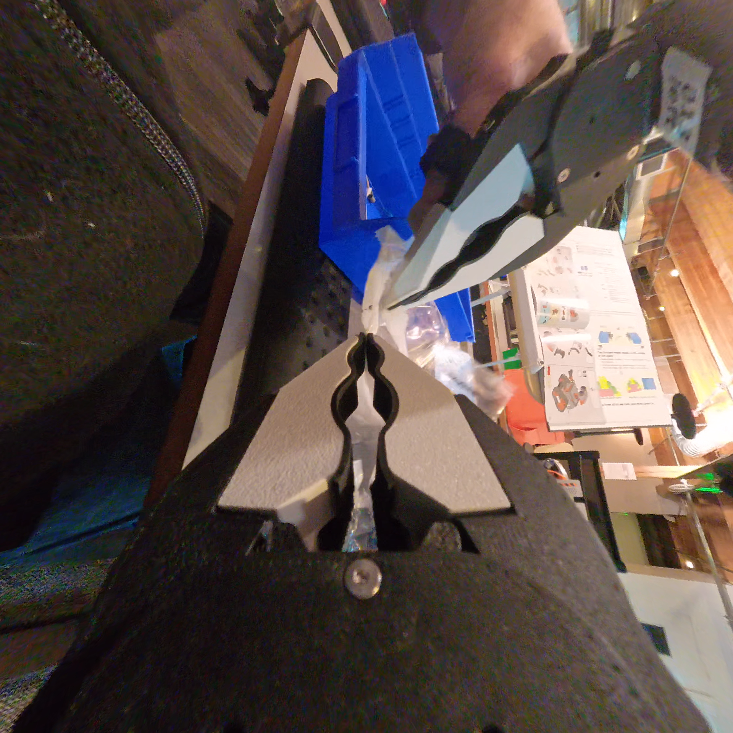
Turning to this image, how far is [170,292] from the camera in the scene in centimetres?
16.5

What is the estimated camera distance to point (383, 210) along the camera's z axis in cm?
45.7

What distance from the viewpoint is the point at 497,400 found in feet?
0.85

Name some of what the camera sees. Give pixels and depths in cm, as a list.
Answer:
- black perforated mat (318, 309): 27.1 cm
- blue bin (377, 159): 39.4 cm
- printed instruction sheet (586, 336): 59.5 cm
- bag (377, 286): 18.0 cm

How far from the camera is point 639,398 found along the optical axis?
595 mm

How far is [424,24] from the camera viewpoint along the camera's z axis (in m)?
0.19

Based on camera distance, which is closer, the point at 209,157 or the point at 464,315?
the point at 464,315

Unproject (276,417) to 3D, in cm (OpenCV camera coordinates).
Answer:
(-2.5, 1.4, 8.6)

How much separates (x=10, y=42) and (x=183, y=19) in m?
1.61

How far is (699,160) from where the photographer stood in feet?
0.43

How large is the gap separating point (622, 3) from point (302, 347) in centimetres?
675.8

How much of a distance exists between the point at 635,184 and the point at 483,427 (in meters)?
7.14

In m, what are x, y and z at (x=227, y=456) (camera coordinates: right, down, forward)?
(-0.034, 0.022, 0.075)

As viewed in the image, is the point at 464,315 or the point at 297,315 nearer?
the point at 297,315

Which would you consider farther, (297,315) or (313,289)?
(313,289)

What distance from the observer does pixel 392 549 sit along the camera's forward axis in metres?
0.19

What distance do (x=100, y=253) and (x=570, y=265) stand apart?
0.75 meters

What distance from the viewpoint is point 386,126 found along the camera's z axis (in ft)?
1.17
